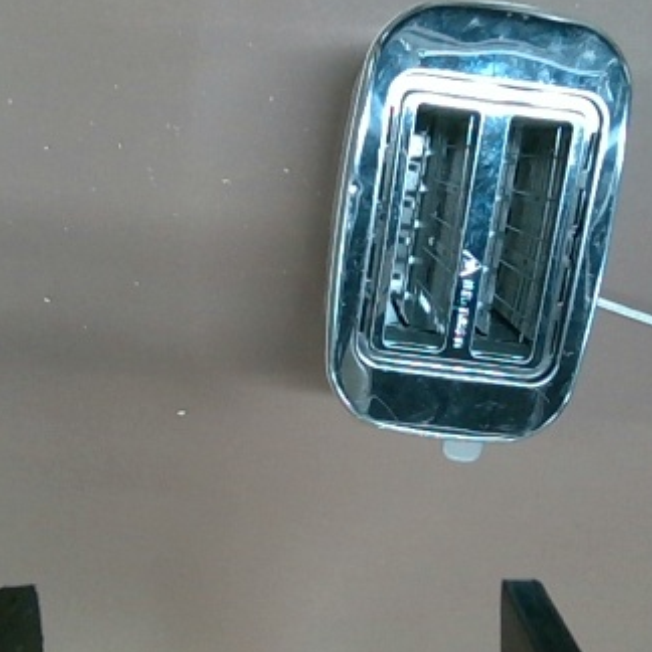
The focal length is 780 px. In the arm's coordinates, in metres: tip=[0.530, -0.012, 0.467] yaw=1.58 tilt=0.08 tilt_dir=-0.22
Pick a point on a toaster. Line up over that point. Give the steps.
Toaster: at (479, 268)
Where the gripper would land: (314, 272)
Error right in the image ≈ 0.098 m
Error up in the image ≈ 0.026 m
Image right, in the arm's axes = (cos(yaw), sin(yaw)) = (cos(1.58), sin(1.58)) = (-0.009, 1.000)
Image up, in the arm's axes = (-sin(yaw), cos(yaw)) = (-1.000, -0.009)
Move = error right × image right + error up × image up = 0.098 × (-0.009, 1.000) + 0.026 × (-1.000, -0.009) = (-0.027, 0.098) m
Goal = tip + move = (0.530, -0.012) + (-0.027, 0.098) = (0.503, 0.086) m
Distance to move = √((-0.027)² + 0.098²) = 0.102 m
Already lined up (within 0.02 m)? 0.102 ≥ 0.02, so no
